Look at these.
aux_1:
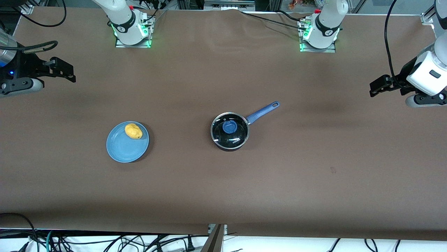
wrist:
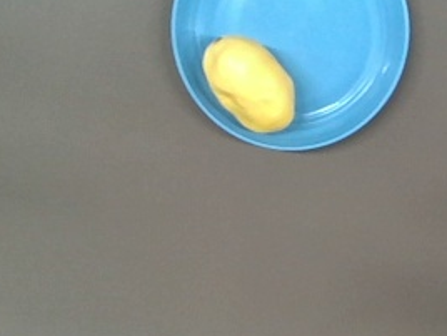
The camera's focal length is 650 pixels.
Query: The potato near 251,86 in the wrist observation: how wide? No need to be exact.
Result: 6cm.
